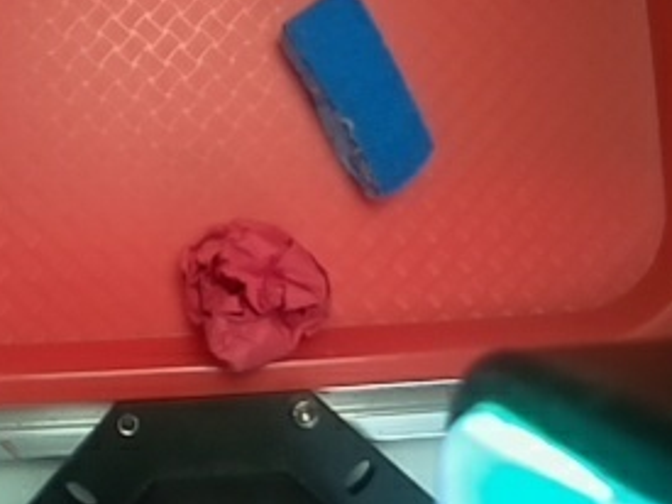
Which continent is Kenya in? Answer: Africa
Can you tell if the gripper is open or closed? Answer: Can't tell from this view
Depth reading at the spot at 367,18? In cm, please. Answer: 28.8 centimetres
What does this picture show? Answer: It shows a blue, sponge-like block and a crumpled red ball of paper or cloth on a red textured tray, with dark equipment along the bottom edge.
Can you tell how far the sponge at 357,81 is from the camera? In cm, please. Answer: 28.6 centimetres
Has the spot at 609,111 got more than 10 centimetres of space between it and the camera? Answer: yes
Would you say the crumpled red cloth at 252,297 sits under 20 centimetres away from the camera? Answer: no
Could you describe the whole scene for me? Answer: A red tray with a crisscross textured surface fills most of the view, holding a blue block with a rough side and a crumpled reddish wad near its rim. Below the tray are a black plate with screws and a metallic strip. A blurry dark object with a glowing teal area sits in the lower right corner.
